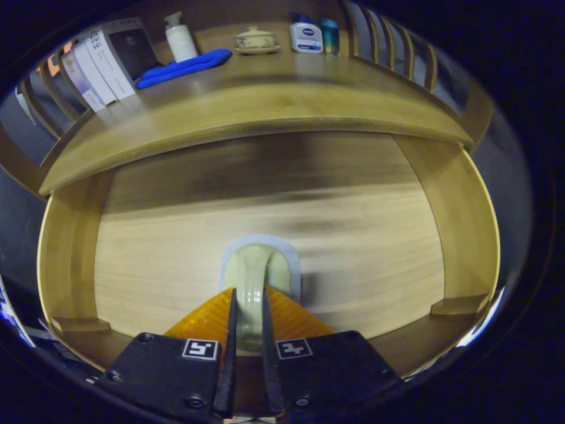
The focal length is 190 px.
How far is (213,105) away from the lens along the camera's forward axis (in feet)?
0.382

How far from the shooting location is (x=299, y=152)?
24.4 centimetres

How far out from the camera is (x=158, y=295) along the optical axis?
15.4 cm

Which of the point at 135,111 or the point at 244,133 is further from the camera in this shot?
the point at 135,111

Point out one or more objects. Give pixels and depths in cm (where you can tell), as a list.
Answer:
- countertop (246, 109): 11.1 cm
- drawer handle (255, 277)

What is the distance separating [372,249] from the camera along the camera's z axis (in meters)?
0.186

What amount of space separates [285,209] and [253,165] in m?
0.080

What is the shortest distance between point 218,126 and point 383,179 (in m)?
0.218

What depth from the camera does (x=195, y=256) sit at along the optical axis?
6.99 inches

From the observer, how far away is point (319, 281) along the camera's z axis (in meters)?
0.171

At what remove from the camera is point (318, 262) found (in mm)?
180

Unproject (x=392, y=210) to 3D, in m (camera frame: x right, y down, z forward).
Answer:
(0.140, -0.003, 0.208)

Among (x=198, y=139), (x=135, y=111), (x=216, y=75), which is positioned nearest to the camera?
(x=198, y=139)

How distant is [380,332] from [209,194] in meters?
0.276

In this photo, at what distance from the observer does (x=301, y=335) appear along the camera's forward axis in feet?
0.248

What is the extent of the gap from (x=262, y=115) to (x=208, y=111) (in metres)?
0.042

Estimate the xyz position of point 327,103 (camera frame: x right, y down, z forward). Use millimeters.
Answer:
(38, -93, 117)

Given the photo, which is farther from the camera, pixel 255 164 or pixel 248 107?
pixel 255 164
